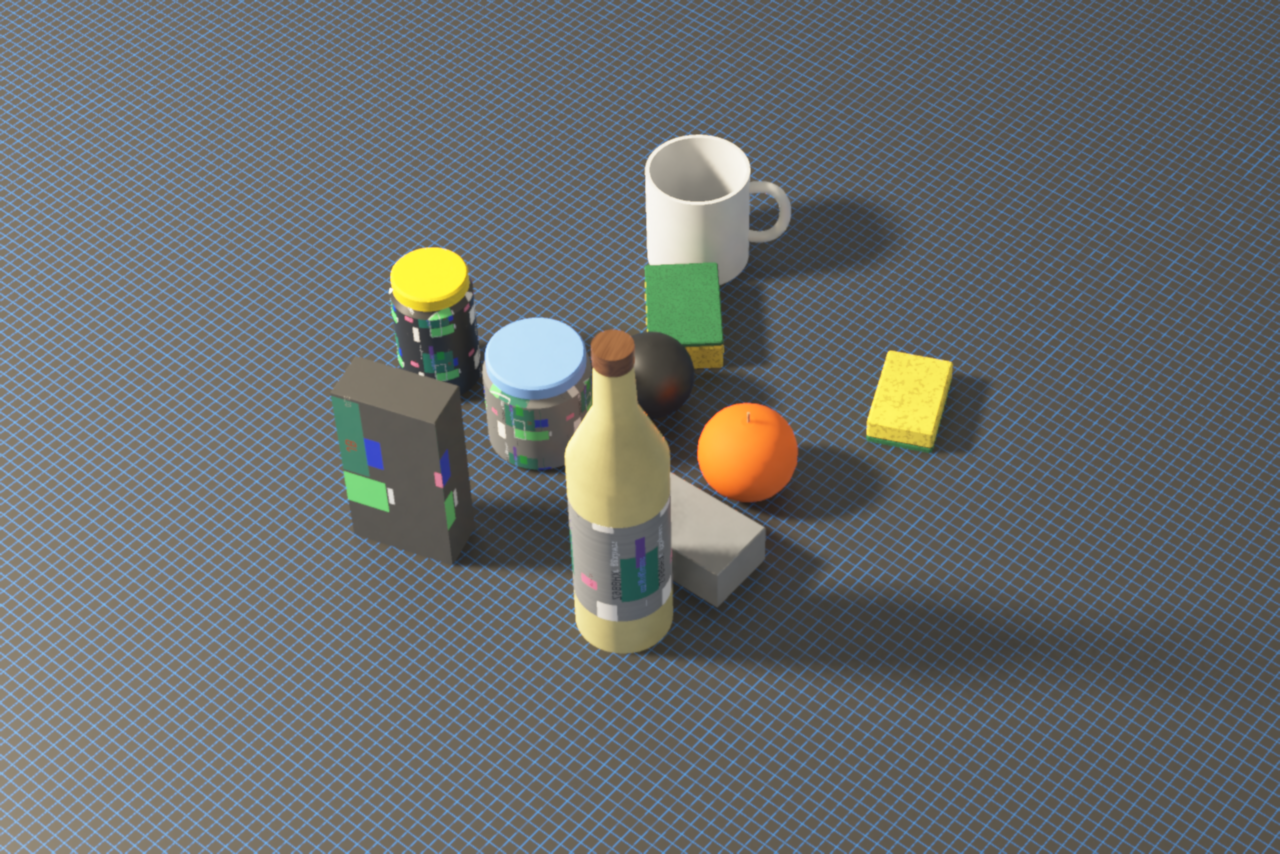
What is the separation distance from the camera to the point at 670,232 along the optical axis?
210.5cm

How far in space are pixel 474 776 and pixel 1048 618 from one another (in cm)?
46.2

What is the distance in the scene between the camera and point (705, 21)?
239.9 cm

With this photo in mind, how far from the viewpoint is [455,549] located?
193.2 cm

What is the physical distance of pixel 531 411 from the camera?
1.945 m

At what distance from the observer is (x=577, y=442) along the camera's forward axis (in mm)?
1743

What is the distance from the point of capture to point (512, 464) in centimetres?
200.8

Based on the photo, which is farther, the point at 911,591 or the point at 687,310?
the point at 687,310

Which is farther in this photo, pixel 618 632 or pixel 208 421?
pixel 208 421

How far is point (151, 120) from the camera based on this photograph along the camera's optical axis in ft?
7.596

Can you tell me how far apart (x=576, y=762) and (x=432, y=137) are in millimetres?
727

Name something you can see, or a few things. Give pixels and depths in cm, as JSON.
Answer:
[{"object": "sponge", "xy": [909, 402], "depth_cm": 201.1}, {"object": "bottle", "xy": [619, 510], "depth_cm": 174.9}]

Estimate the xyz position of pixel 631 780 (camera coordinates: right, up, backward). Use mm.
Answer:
(-6, -261, -1795)

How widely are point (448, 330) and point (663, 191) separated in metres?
0.275

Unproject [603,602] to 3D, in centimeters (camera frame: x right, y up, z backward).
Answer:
(-2.8, -13.2, -183.1)

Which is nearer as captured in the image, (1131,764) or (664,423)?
(1131,764)

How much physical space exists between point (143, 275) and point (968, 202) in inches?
29.42

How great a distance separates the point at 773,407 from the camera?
2.045 metres
